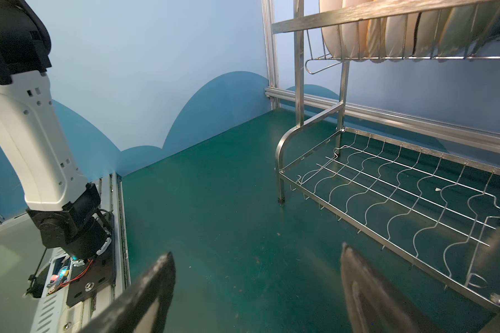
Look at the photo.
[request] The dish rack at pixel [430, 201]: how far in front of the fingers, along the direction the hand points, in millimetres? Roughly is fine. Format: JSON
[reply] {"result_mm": 224}
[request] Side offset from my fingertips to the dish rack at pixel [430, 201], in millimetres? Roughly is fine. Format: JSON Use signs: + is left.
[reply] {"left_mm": -355}
